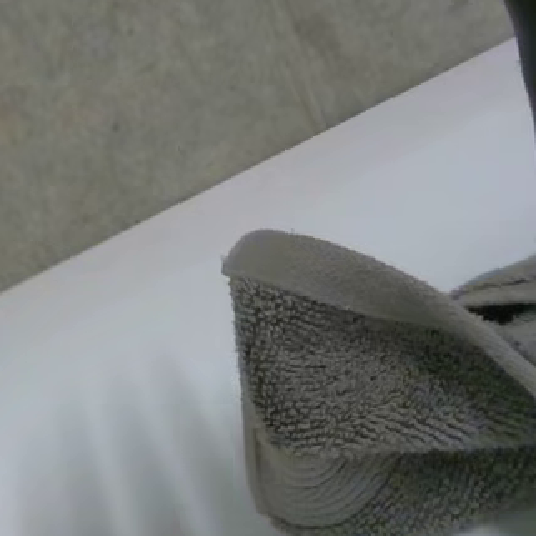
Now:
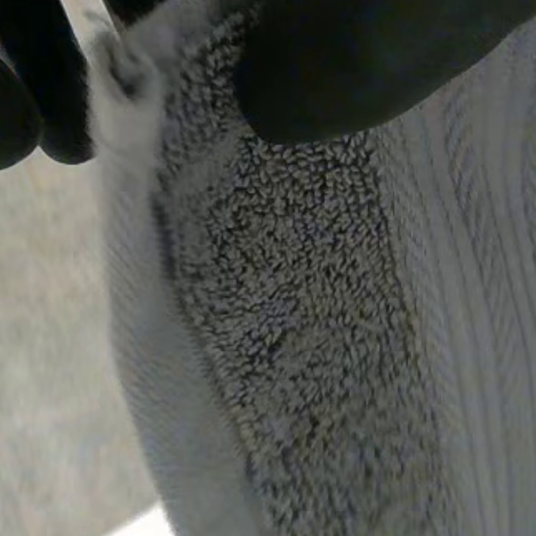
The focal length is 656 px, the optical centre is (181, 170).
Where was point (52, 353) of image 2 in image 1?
out of view
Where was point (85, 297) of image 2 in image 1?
out of view
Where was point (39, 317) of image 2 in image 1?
out of view
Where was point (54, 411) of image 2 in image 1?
out of view
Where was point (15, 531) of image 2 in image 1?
out of view
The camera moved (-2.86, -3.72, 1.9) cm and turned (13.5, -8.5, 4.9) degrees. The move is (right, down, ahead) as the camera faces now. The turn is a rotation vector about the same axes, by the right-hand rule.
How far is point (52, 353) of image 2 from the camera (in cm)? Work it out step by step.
Match in image 1: out of view, so can't triangulate
Depth ≈ 61.6 cm
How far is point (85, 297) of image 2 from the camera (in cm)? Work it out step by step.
Match in image 1: out of view, so can't triangulate
Depth ≈ 62.4 cm
